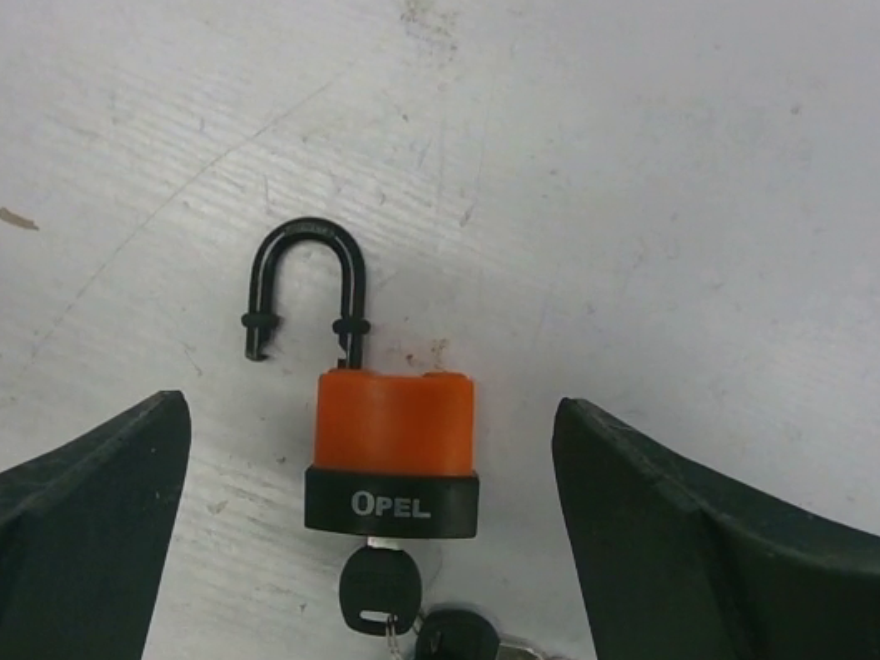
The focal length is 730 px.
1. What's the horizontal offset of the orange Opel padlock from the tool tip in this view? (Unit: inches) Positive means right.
0.2
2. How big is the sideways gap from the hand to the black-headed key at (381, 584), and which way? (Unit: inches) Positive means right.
0.1
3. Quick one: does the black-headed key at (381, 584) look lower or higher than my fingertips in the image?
lower
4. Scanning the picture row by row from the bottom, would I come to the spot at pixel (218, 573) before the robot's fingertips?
yes
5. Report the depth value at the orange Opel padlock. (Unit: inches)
7.3
